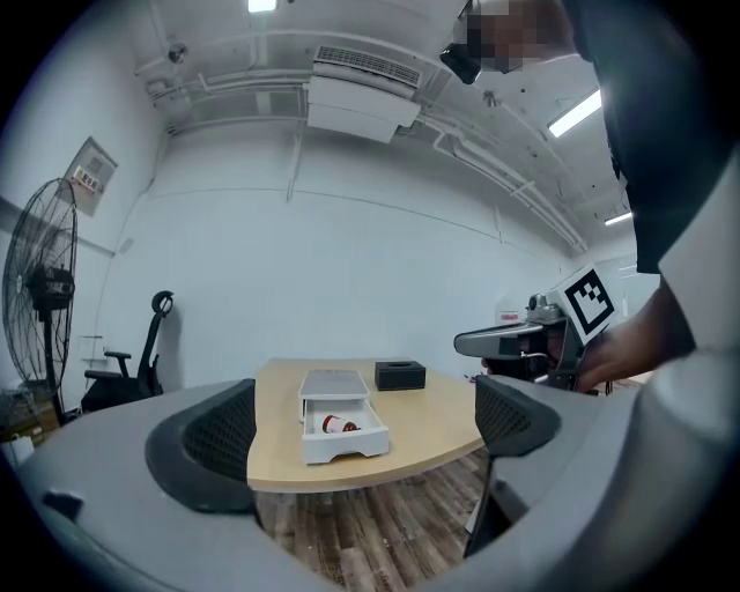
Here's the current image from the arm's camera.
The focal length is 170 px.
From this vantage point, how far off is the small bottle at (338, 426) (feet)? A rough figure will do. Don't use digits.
one foot
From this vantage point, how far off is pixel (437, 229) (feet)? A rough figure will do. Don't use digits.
six feet
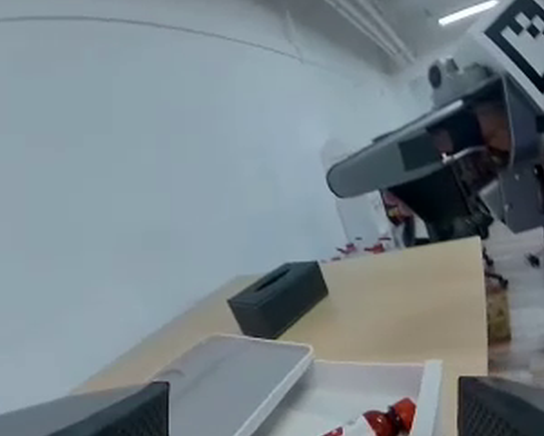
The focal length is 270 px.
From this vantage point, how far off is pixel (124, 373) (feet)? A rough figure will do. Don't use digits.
two feet
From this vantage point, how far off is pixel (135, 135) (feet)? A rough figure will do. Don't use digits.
four feet
